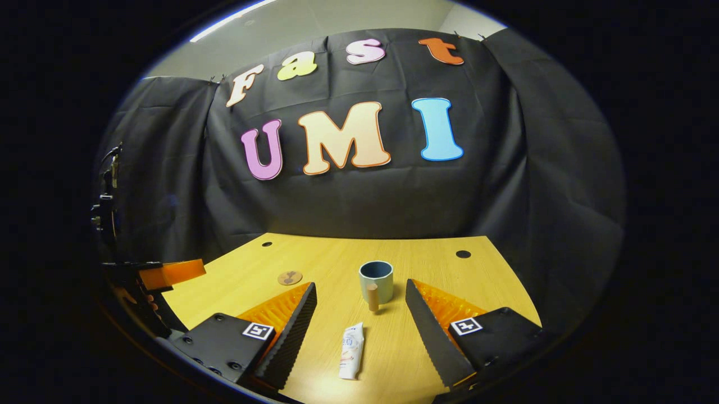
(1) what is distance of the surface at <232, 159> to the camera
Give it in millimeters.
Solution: 760
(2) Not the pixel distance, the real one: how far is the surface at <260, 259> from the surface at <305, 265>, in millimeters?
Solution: 203
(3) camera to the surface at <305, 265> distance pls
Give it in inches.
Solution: 21.9
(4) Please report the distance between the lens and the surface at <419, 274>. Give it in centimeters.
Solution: 44.9
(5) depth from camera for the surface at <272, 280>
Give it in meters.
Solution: 0.466
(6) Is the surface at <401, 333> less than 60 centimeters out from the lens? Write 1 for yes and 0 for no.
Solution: 1
